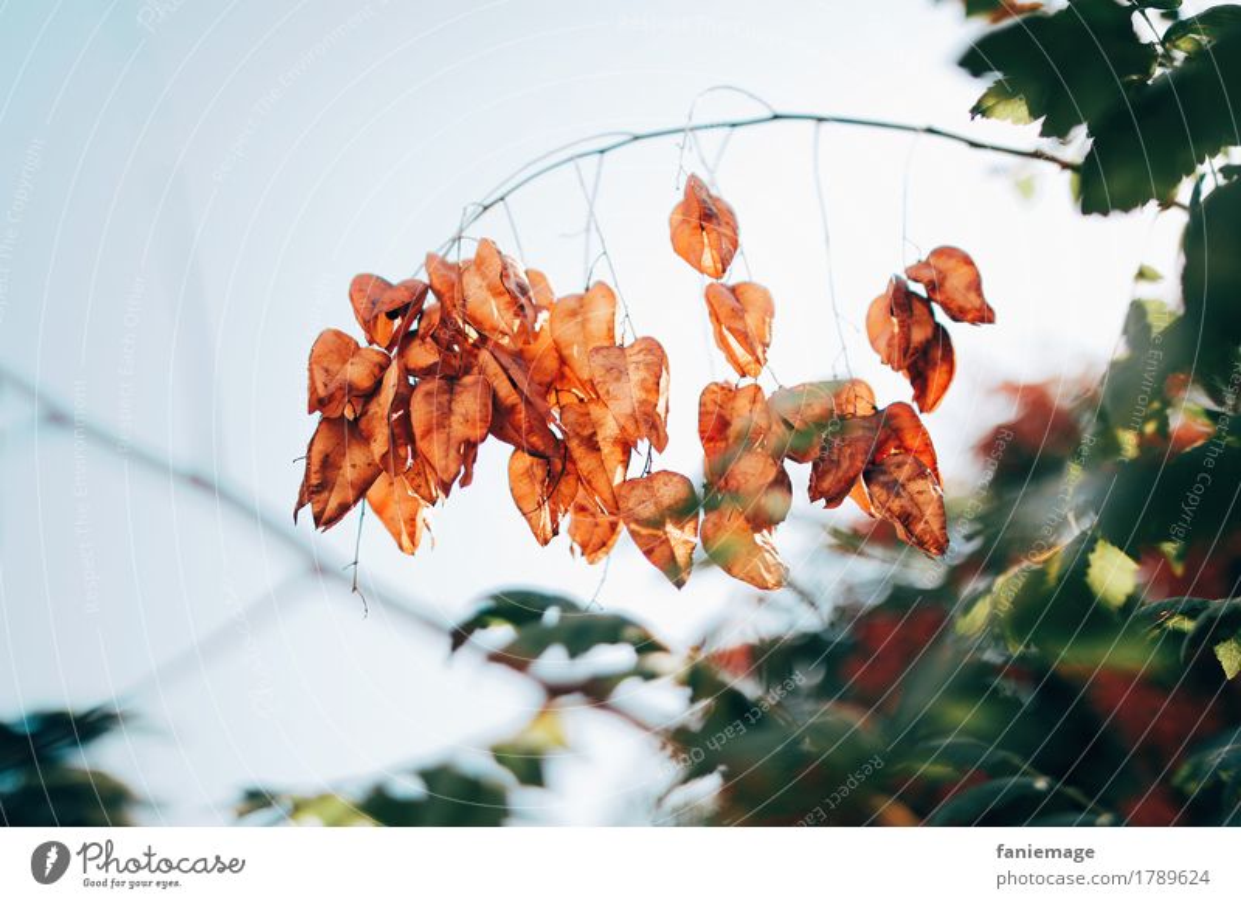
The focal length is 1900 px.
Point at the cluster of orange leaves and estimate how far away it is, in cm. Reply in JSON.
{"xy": [618, 405], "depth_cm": 69.7}
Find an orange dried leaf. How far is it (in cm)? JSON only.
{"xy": [450, 425], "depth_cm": 69.9}
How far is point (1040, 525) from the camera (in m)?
0.94
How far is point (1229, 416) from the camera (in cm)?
88.5
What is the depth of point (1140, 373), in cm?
91.4
